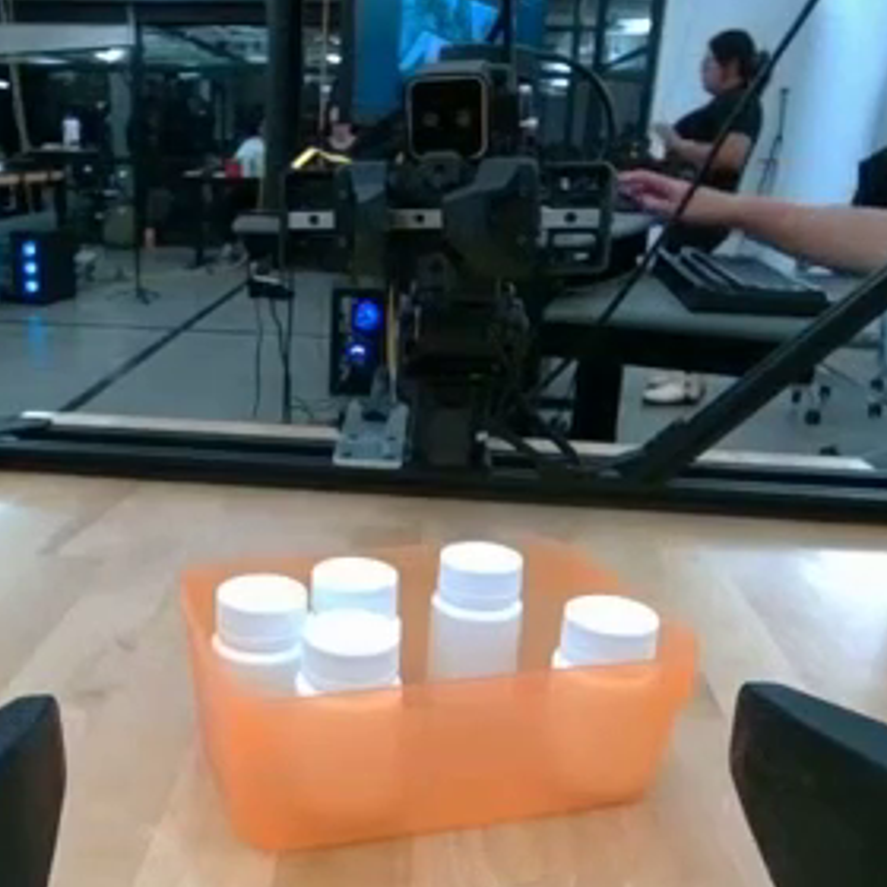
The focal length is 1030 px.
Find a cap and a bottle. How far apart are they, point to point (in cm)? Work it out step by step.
Cap: at (264, 600), depth ≈ 39.6 cm
Bottle: at (473, 606), depth ≈ 43.6 cm
Gap across the image ≈ 8.7 cm
Depth gap = 43.6 - 39.6 = 4.0 cm
Straight-line distance = sqrt(gap across the image^2 + depth gap^2) = sqrt(8.7^2 + 4.0^2) = 9.6 cm
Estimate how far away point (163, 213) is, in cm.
468.9
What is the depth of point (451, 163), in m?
0.555
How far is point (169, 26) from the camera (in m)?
4.404
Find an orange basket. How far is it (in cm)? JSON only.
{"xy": [467, 752], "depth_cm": 36.7}
